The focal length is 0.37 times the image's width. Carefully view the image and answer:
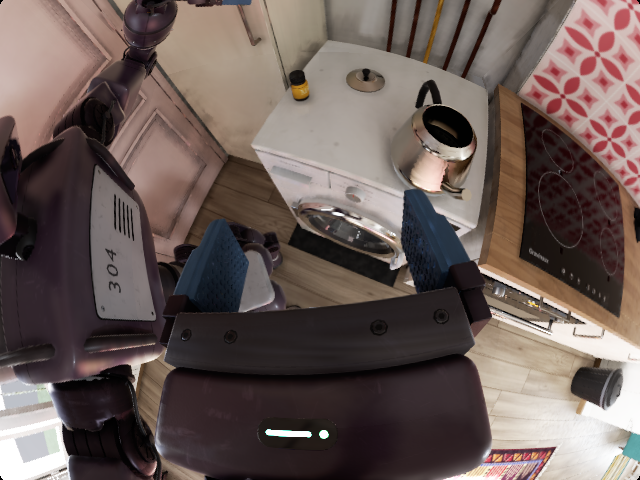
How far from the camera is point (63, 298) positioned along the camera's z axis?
118 millimetres

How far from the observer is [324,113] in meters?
0.569

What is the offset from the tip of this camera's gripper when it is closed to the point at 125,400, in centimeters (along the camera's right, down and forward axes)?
(-21.7, 18.6, 3.1)

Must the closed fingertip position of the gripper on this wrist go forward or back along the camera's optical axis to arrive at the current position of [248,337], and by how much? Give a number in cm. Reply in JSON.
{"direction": "back", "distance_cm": 6.7}

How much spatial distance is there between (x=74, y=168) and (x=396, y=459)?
0.343 m

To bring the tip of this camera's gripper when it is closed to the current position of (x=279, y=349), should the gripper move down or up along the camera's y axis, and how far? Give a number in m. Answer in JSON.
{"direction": "down", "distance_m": 0.035}

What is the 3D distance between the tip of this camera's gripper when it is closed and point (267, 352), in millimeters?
81

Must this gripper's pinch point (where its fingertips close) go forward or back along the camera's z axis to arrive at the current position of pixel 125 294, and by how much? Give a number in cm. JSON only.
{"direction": "forward", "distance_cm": 9.1}

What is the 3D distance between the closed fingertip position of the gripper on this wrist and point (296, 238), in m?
1.261

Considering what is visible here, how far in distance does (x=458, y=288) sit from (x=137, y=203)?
0.451 m

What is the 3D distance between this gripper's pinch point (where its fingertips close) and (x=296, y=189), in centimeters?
66.7

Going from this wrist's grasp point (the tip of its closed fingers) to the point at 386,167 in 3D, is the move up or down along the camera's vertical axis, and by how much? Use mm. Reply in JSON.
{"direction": "up", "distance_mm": 161}

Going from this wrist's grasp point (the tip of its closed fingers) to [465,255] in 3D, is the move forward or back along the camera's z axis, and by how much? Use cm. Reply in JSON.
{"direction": "back", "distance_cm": 5.4}

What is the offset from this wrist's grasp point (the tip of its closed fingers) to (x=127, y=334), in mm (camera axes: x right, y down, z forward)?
(-216, 113, 64)

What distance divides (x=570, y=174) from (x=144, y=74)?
1.204m

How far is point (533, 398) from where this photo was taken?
0.969m

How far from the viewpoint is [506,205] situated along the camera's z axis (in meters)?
0.419

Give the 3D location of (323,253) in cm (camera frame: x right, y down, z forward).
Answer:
(2.0, 7.6, 135.1)

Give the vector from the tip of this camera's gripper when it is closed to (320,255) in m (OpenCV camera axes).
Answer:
(0.005, 0.093, 1.219)

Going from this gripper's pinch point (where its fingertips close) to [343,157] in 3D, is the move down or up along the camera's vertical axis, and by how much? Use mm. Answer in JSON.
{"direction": "up", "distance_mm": 186}
